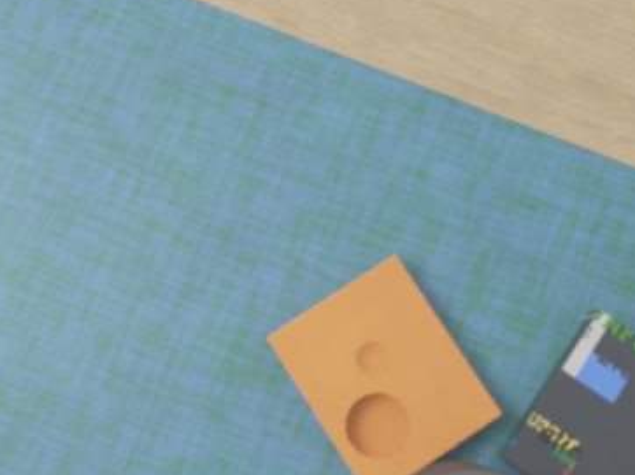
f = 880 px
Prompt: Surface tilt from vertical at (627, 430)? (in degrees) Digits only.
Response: 90

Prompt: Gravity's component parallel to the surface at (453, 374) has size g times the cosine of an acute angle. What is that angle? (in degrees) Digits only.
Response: 90

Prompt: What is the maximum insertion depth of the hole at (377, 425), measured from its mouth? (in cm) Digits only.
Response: 1

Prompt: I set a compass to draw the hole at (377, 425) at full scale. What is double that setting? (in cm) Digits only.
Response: 4

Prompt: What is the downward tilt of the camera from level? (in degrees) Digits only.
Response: 79

